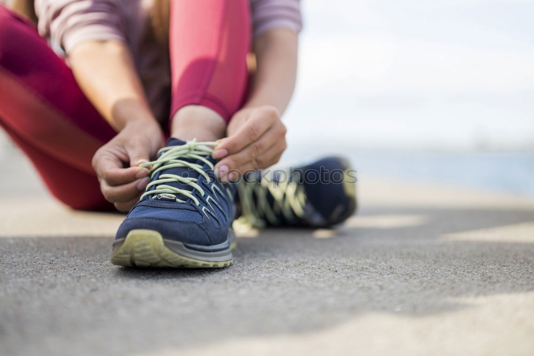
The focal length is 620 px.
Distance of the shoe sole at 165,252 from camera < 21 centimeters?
no
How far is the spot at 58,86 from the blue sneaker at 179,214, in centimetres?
29.9 centimeters
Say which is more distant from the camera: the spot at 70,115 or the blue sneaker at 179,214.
the spot at 70,115
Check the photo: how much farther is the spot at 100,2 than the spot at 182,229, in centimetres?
21.7 centimeters
